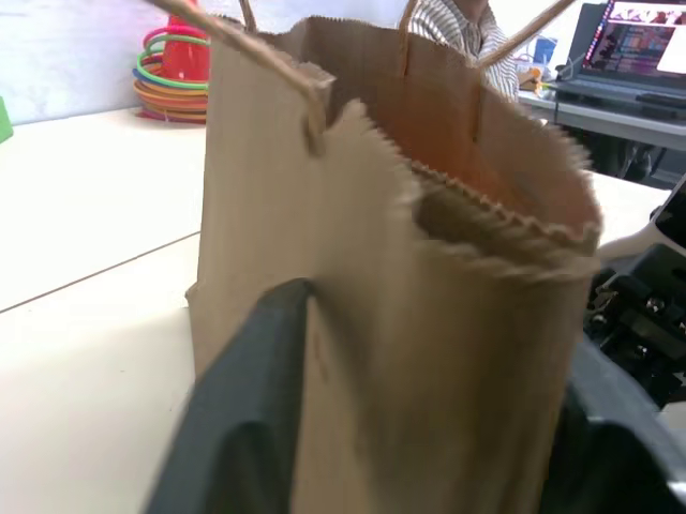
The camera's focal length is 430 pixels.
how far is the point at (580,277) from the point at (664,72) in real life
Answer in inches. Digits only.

53.7

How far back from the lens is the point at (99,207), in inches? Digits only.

16.2

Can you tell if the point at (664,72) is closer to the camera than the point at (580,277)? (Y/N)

N

